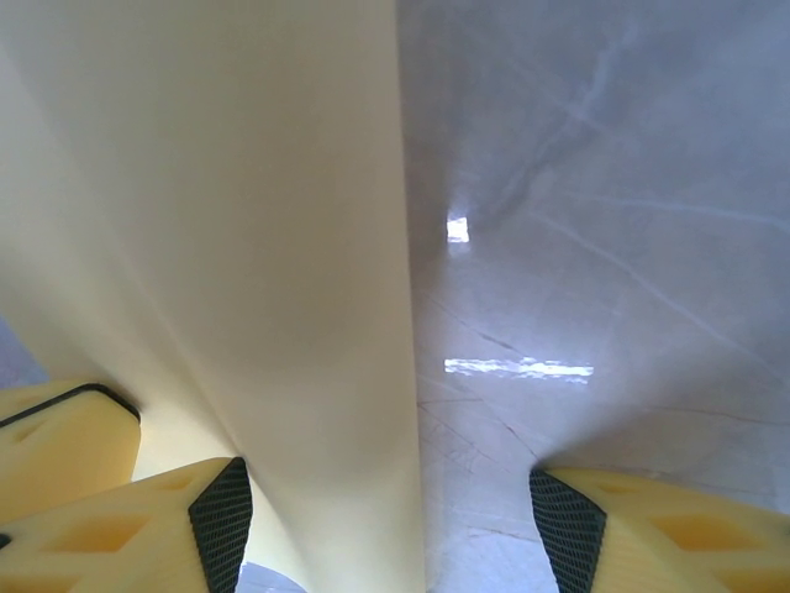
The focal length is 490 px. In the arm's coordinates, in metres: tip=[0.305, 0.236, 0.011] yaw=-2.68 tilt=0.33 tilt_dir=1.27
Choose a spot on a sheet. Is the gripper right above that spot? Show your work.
Sheet: at (248, 222)
Going straight down, the gripper lands at: (400, 465)
Gap right in the picture ≈ -0.020 m
Gap up in the picture ≈ 0.054 m
Picture right, in the arm's axes = (cos(yaw), sin(yaw)) = (cos(-2.68), sin(-2.68)) = (-0.895, -0.445)
Picture up, in the arm's axes = (-sin(yaw), cos(yaw)) = (0.445, -0.895)
Move = gap right · picture right + gap up · picture up = -0.020 · (-0.895, -0.445) + 0.054 · (0.445, -0.895) = (0.042, -0.039) m
New position = tip + move = (0.305, 0.236) + (0.042, -0.039) = (0.347, 0.197) m
Length of the move = √(0.042² + (-0.039)²) = 0.057 m
Lined up (within 0.02 m)? 0.057 ≥ 0.02, so no
